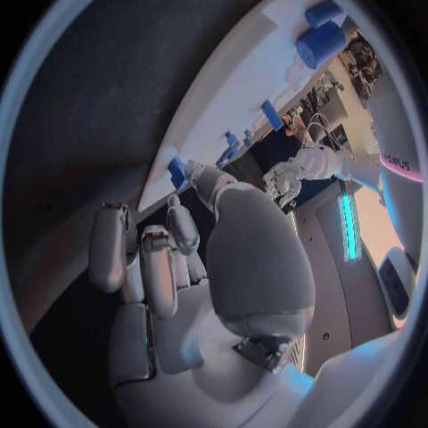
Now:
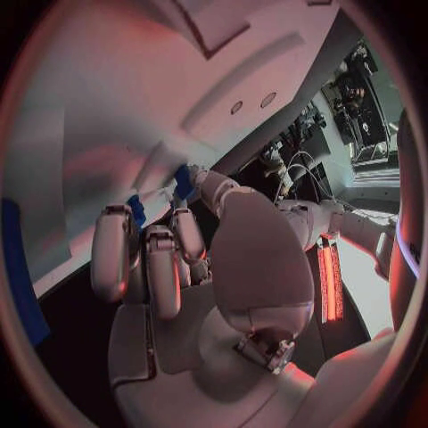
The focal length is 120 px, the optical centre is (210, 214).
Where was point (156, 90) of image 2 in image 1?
[278, 94]
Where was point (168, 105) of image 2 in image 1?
[277, 98]
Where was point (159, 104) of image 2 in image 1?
[276, 97]
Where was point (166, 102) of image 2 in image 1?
[277, 97]
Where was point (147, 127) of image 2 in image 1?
[271, 103]
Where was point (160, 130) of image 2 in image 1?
[271, 104]
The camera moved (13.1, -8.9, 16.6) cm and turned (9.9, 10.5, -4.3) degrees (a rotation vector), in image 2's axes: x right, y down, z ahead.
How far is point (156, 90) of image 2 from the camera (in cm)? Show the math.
Match in image 1: (278, 94)
Lens distortion: too large to triangulate
Depth: about 4.3 cm
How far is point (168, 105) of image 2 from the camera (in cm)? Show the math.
Match in image 1: (277, 98)
Lens distortion: too large to triangulate
Depth: about 5.6 cm
